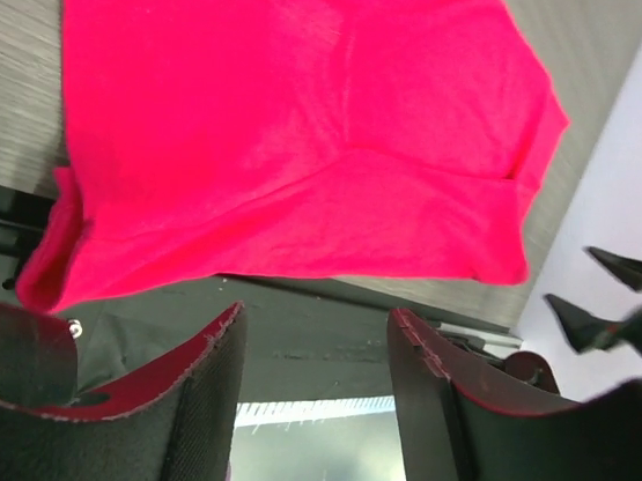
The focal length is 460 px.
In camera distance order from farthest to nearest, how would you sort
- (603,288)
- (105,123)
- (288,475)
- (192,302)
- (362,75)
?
(603,288) > (288,475) > (362,75) > (192,302) > (105,123)

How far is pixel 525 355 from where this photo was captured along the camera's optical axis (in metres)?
0.555

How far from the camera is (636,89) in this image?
2.739 ft

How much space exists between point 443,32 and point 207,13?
0.768 ft

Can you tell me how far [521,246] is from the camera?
640mm

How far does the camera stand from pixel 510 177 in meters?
0.597

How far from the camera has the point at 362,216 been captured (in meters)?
0.415

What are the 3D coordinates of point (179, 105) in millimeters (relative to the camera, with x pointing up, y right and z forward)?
(78, -81, 266)

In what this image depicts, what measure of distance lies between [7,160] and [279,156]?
0.524ft

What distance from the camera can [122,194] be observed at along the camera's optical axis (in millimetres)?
241

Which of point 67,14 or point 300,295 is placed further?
point 300,295

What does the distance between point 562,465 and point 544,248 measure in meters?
0.841

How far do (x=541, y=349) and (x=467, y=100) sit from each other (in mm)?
592

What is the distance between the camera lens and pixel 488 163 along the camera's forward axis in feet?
1.797

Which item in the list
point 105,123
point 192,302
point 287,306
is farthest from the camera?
point 287,306

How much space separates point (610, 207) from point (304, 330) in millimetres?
696

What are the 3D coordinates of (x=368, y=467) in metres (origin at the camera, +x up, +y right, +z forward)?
(-0.306, 0.064, 0.596)

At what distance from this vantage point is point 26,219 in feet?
0.774

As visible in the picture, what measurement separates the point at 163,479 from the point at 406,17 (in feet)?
1.261

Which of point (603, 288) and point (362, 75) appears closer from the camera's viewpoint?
point (362, 75)

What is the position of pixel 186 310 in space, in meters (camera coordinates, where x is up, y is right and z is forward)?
(-0.049, -0.094, 0.318)

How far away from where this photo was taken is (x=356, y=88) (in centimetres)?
35.9

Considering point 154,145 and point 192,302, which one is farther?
point 192,302
